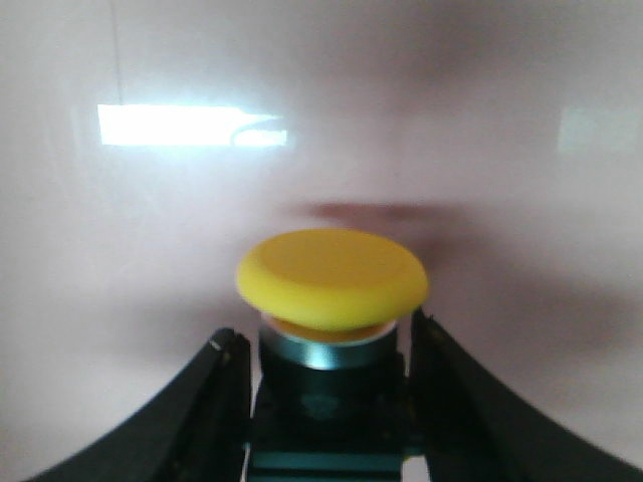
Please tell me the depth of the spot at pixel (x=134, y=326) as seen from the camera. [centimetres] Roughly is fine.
Around 15 centimeters.
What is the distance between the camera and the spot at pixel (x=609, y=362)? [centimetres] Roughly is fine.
I'd say 15 centimeters.
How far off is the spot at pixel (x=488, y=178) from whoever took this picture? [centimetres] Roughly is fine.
Its depth is about 14 centimeters.
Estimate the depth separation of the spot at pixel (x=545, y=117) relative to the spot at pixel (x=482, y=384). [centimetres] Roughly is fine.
The spot at pixel (x=545, y=117) is 5 centimeters farther back.
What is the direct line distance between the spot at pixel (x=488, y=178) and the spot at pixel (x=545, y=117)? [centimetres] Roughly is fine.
That's roughly 2 centimeters.
